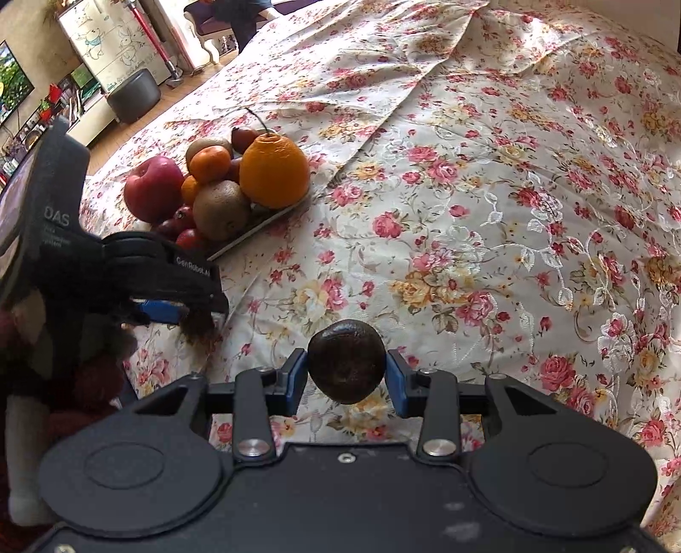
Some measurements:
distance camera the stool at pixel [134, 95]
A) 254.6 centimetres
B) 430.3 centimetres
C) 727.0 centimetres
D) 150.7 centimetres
D
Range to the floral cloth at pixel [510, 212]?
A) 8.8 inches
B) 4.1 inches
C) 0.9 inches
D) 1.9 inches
A
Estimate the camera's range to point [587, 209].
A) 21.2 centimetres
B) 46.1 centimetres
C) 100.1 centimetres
A
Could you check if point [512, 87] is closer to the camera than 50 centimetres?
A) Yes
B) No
A
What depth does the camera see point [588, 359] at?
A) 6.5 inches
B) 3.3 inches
A
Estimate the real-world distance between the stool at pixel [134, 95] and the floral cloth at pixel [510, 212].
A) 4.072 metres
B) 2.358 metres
B
